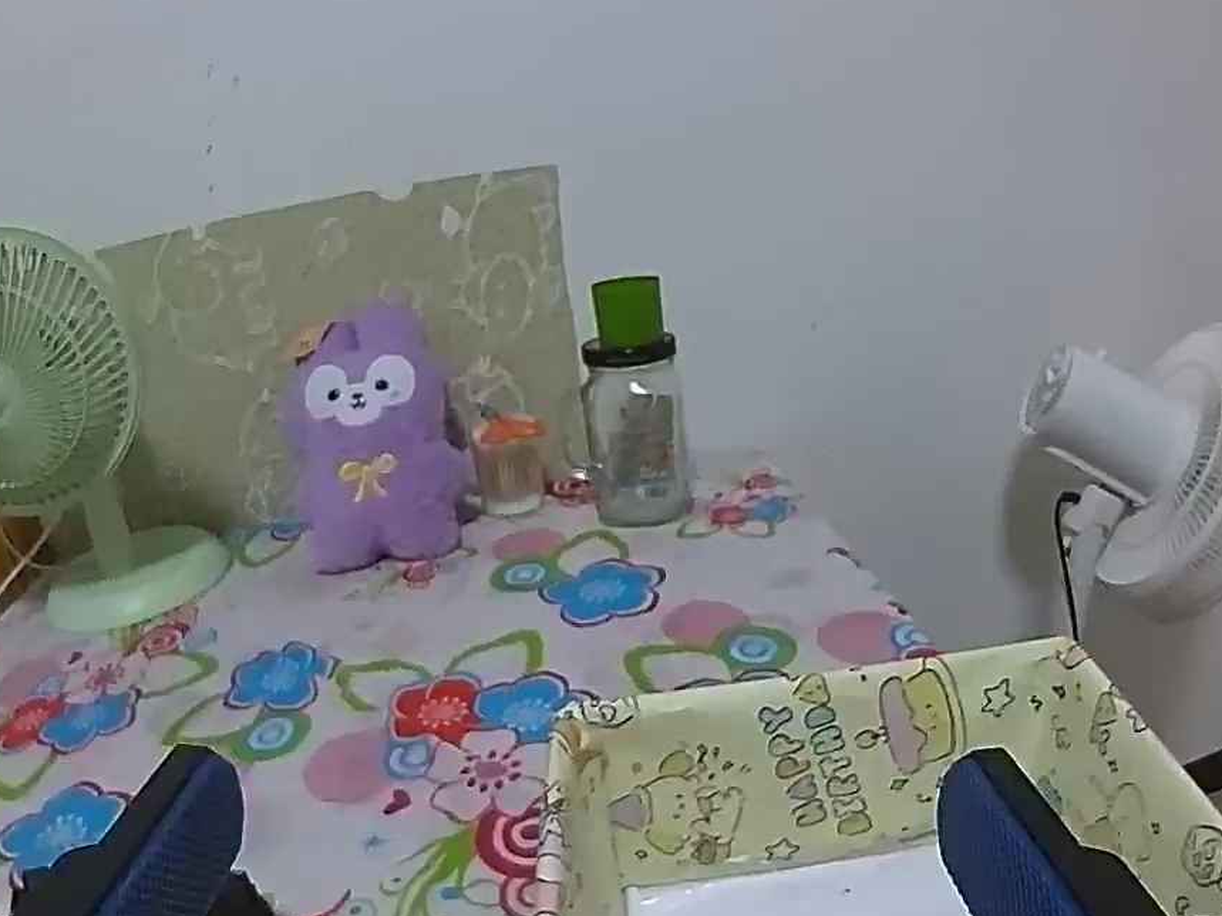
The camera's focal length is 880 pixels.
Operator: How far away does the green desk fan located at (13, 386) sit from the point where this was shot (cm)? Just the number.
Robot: 49.8
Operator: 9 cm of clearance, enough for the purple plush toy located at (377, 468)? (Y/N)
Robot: N
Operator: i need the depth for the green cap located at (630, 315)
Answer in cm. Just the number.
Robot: 62.7
